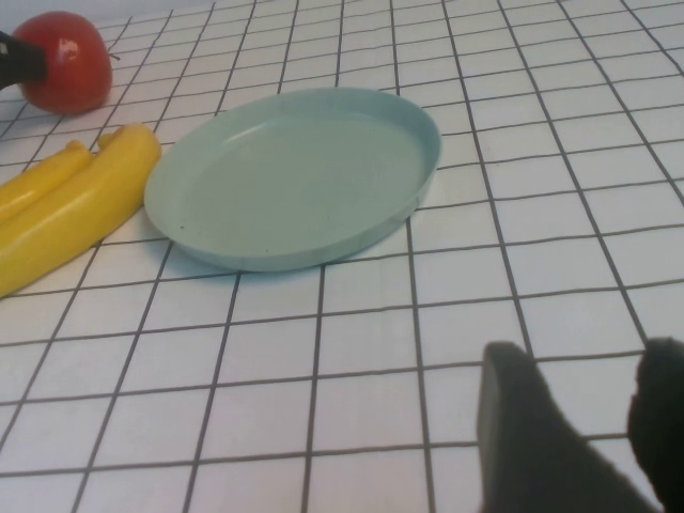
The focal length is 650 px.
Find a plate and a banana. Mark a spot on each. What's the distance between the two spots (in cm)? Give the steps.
Plate: pixel (293, 181), depth ≈ 43.5 cm
Banana: pixel (79, 213), depth ≈ 40.1 cm
Difference across the image ≈ 13.1 cm
Depth difference = 43.5 - 40.1 = 3.4 cm
Straight-line distance = sqrt(difference across the image^2 + depth difference^2) = sqrt(13.1^2 + 3.4^2) = 13.5 cm
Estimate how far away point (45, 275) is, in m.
0.406
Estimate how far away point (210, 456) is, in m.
0.283
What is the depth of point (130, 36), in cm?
71.9
